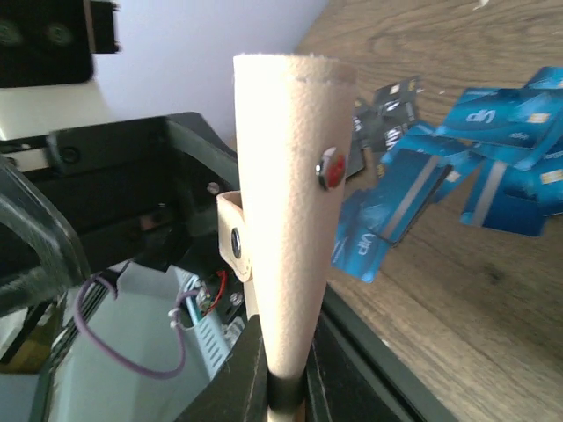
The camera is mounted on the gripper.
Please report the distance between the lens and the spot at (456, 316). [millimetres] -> ~234 millimetres
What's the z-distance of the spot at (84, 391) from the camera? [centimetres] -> ~60 centimetres
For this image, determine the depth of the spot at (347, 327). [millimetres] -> ~294 millimetres
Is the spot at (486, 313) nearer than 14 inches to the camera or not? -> yes
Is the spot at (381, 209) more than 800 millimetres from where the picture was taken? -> no
